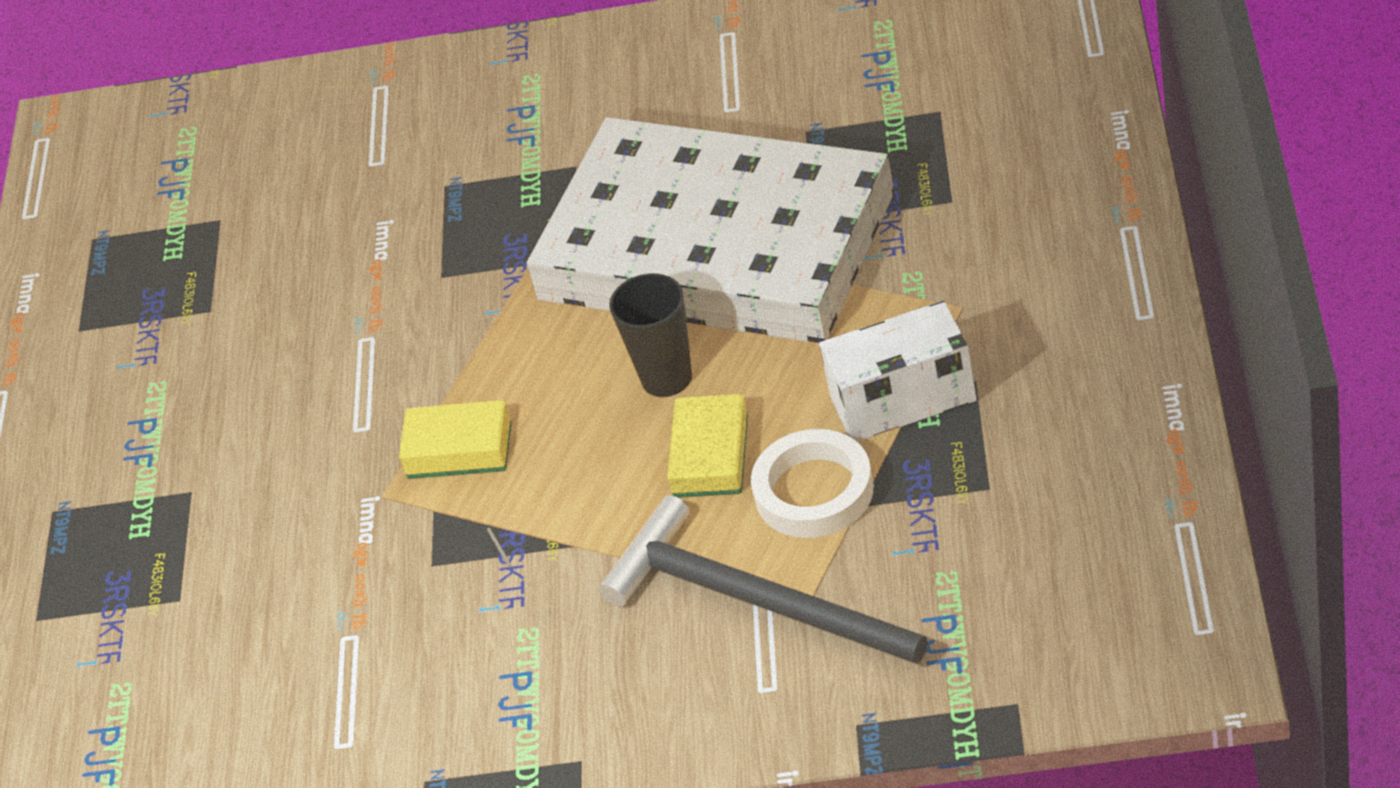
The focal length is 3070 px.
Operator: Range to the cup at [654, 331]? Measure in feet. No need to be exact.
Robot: 9
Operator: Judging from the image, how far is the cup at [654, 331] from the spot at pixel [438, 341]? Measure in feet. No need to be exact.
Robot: 1
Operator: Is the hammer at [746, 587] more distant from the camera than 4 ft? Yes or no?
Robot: Yes.
